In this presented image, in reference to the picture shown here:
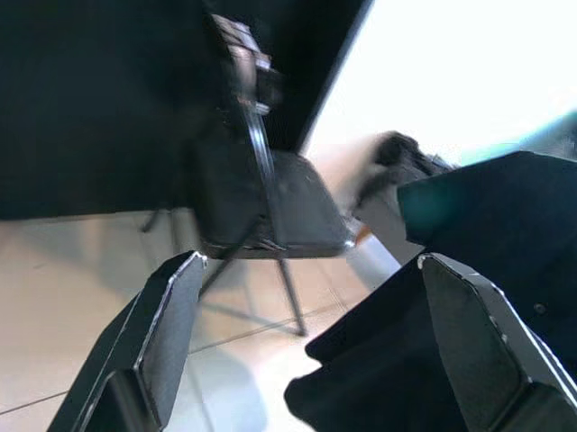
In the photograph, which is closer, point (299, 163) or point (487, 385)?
point (487, 385)

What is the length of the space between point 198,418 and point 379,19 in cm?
106.3

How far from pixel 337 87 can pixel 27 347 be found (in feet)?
3.288

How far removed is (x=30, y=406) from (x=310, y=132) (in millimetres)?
958

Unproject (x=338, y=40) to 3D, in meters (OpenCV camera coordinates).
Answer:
(0.117, -0.435, 0.914)

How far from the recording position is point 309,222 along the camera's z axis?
2.894 feet

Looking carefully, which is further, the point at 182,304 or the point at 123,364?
the point at 182,304

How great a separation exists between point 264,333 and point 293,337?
0.294ft

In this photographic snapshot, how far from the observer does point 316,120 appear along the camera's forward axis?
108.7 cm

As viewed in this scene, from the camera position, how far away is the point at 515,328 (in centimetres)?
7.5

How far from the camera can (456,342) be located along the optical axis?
0.091m

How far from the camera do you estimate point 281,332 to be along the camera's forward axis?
108.5cm

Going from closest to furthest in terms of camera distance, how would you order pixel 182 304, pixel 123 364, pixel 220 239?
1. pixel 123 364
2. pixel 182 304
3. pixel 220 239

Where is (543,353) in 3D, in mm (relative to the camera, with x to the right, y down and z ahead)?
(48, 27, 70)

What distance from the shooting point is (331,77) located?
3.233ft

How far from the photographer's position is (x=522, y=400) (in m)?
0.068

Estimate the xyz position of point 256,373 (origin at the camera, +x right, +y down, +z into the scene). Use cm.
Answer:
(-9.3, 42.0, 97.4)

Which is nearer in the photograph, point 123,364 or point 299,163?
point 123,364

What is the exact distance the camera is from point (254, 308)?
3.618 ft

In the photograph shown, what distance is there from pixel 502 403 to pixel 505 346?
1.1 cm

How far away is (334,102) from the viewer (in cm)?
107.1

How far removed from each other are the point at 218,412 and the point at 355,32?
0.983 m

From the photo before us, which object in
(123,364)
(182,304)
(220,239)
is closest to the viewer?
(123,364)
